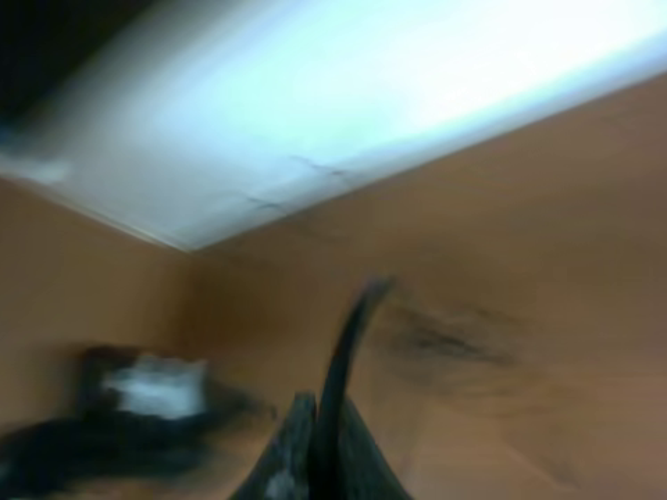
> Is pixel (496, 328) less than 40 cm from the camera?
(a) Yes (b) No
b
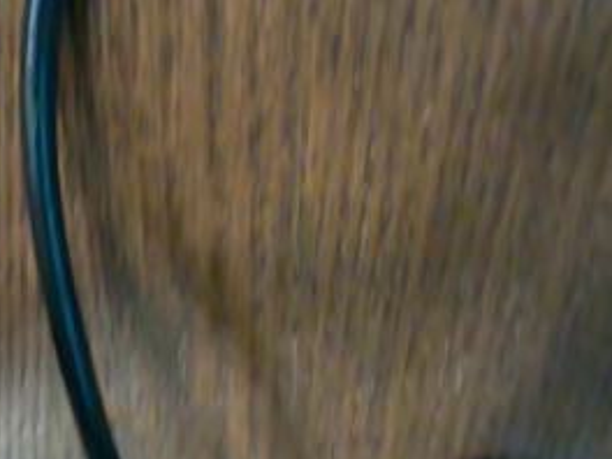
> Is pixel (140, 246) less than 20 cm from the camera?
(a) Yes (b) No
a
